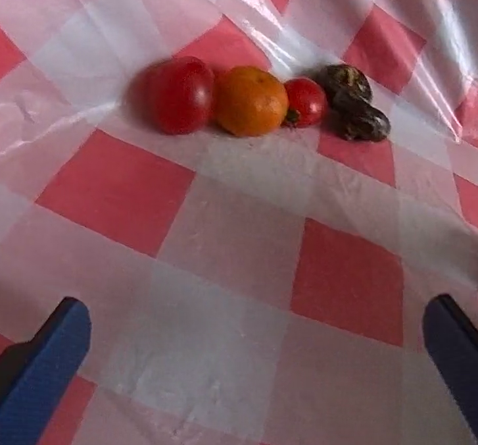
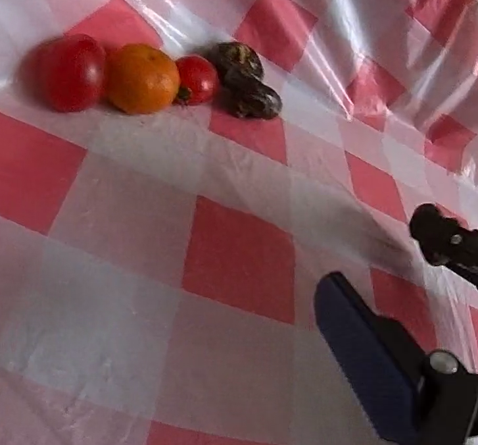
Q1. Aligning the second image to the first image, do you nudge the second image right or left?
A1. Right.

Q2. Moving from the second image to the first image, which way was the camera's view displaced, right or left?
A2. Left.

